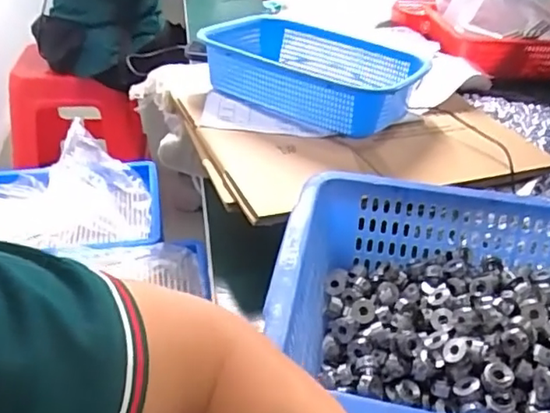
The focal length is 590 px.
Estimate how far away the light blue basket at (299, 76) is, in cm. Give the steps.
Edge pixels: (197, 36), (411, 90)
True span ≈ 30.7 cm
Apparent span = √((411 - 197)² + (90 - 36)²) = 221 px
Distance from the camera = focal length × true span / apparent span = 590 × 30.7 / 221 = 82.0 cm
